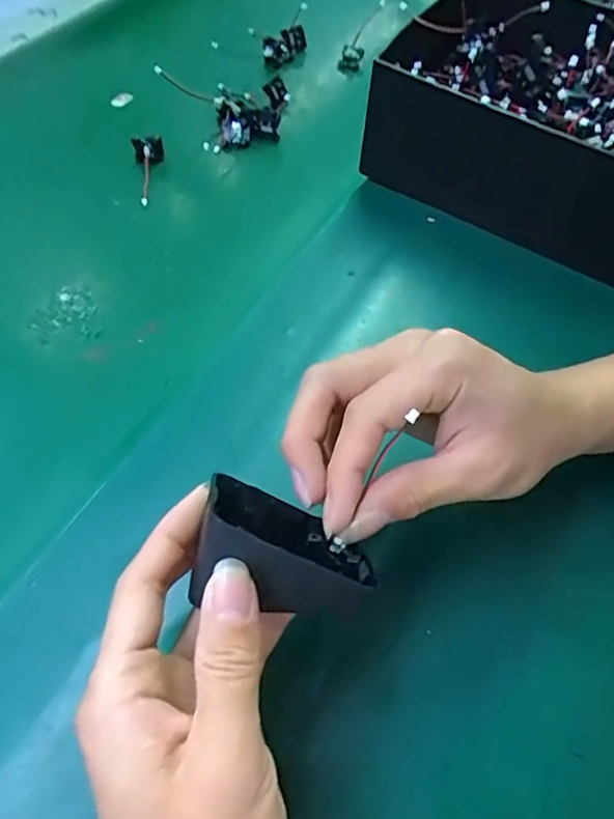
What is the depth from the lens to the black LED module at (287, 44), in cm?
59.7
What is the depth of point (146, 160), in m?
0.46
